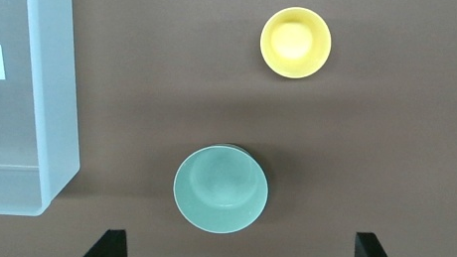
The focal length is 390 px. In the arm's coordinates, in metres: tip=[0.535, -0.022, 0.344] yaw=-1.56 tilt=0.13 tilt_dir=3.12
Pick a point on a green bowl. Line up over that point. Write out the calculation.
Green bowl: at (221, 188)
Where the gripper would land: (260, 82)
Offset right in the picture ≈ -0.059 m
Offset up in the picture ≈ -0.148 m
Picture right, in the arm's axes = (cos(yaw), sin(yaw)) = (cos(-1.56), sin(-1.56)) = (0.011, -1.000)
Picture up, in the arm's axes = (-sin(yaw), cos(yaw)) = (1.000, 0.011)
Move = offset right × picture right + offset up × picture up = -0.059 × (0.011, -1.000) + (-0.148) × (1.000, 0.011) = (-0.149, 0.057) m
New position = tip + move = (0.535, -0.022) + (-0.149, 0.057) = (0.386, 0.035) m
Length of the move = √((-0.149)² + 0.057²) = 0.160 m
Already lined up (within 0.02 m)? 0.160 ≥ 0.02, so no
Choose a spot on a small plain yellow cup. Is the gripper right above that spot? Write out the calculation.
Small plain yellow cup: at (296, 36)
Where the gripper would land: (260, 82)
Offset right in the picture ≈ 0.048 m
Offset up in the picture ≈ 0.060 m
Picture right, in the arm's axes = (cos(yaw), sin(yaw)) = (cos(-1.56), sin(-1.56)) = (0.011, -1.000)
Picture up, in the arm's axes = (-sin(yaw), cos(yaw)) = (1.000, 0.011)
Move = offset right × picture right + offset up × picture up = 0.048 × (0.011, -1.000) + 0.060 × (1.000, 0.011) = (0.061, -0.047) m
New position = tip + move = (0.535, -0.022) + (0.061, -0.047) = (0.596, -0.069) m
Length of the move = √(0.061² + (-0.047)²) = 0.077 m
Lined up (within 0.02 m)? 0.077 ≥ 0.02, so no
